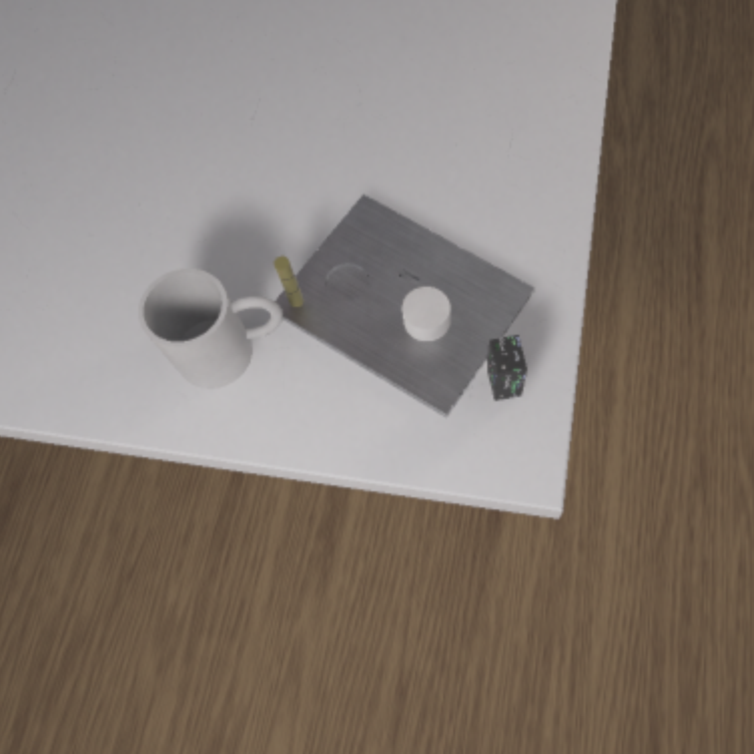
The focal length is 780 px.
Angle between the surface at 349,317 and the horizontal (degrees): 0
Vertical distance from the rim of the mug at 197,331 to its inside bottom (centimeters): 7.9
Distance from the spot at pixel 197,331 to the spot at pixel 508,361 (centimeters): 28.7
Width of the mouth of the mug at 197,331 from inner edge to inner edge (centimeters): 6.3
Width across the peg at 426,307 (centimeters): 4.2
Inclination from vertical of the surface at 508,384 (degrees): 0
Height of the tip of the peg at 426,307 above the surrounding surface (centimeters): 2.4
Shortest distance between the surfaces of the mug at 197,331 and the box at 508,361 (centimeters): 18.0
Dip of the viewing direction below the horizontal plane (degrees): 65
